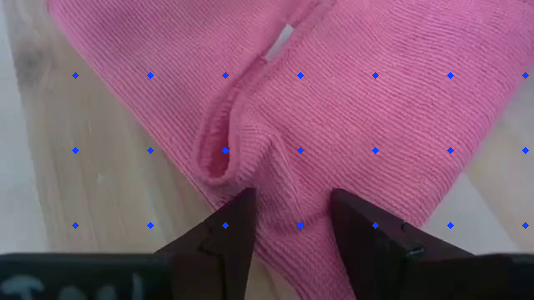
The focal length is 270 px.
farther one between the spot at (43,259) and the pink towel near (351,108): The pink towel near (351,108).
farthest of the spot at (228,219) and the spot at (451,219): The spot at (451,219).
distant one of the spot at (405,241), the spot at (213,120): The spot at (213,120).
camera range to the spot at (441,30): 12 cm.
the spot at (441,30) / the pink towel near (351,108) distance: 6 cm.
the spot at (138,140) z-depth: 12 cm.
